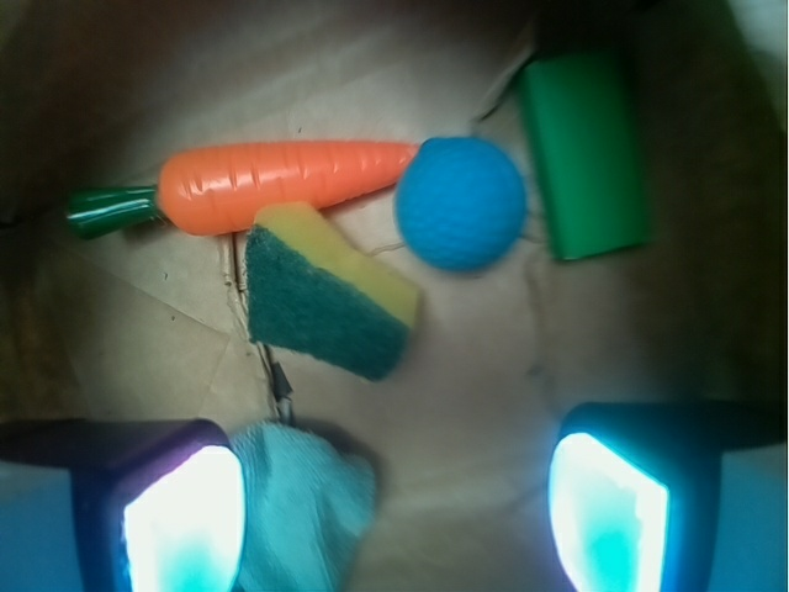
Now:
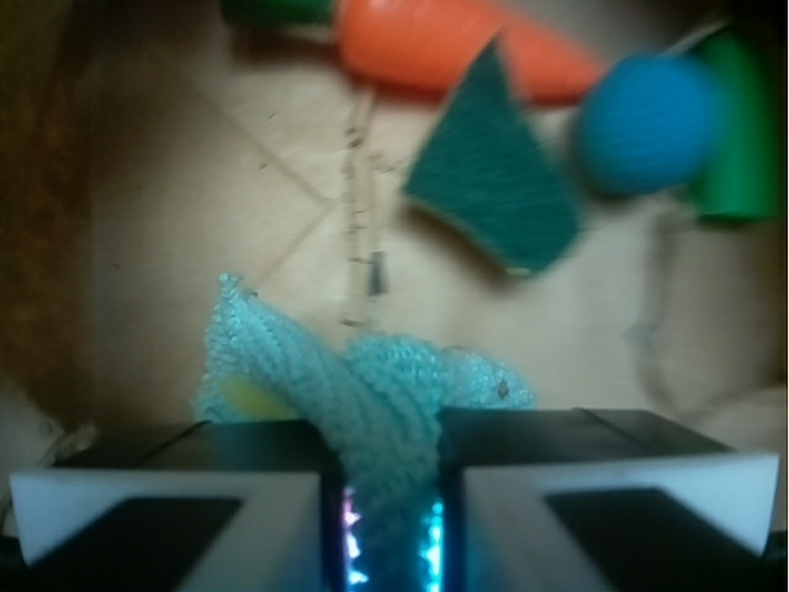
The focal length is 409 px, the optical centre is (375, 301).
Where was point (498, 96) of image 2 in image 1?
[279, 268]
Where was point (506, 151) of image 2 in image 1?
[306, 302]
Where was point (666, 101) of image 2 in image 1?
[449, 200]
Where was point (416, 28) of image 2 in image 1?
[221, 202]
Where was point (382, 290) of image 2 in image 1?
[286, 392]
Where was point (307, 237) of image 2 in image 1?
[221, 364]
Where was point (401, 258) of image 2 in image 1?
[294, 363]
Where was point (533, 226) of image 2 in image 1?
[356, 347]
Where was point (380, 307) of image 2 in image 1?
[291, 403]
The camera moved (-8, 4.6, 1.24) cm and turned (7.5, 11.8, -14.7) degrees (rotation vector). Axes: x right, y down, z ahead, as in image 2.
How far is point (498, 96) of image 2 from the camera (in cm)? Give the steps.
In image 1: (279, 268)
Lens distortion: small
Without the rotation = (279, 268) rotated by (-7.5, -11.8, 14.7) degrees = (192, 285)
Shift in x = 192 − 498 = -306 px
Pixels from centre = 192 − 375 = -183 px
Depth = (focal length × move right − pixels from centre × move ahead) / shift = (409 × (-8) − (-183) × 1.24) / (-306) = (-3272 − (-226.92)) / (-306) = -3045.08 / (-306) = 10.0 cm
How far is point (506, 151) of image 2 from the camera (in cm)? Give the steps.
In image 1: (306, 302)
Lens distortion: small
Without the rotation = (306, 302) rotated by (-7.5, -11.8, 14.7) degrees = (210, 327)
Shift in x = 210 − 506 = -296 px
Pixels from centre = 210 − 375 = -165 px
Depth = (focal length × move right − pixels from centre × move ahead) / shift = (409 × (-8) − (-165) × 1.24) / (-296) = (-3272 − (-204.6)) / (-296) = -3067.4 / (-296) = 10.4 cm
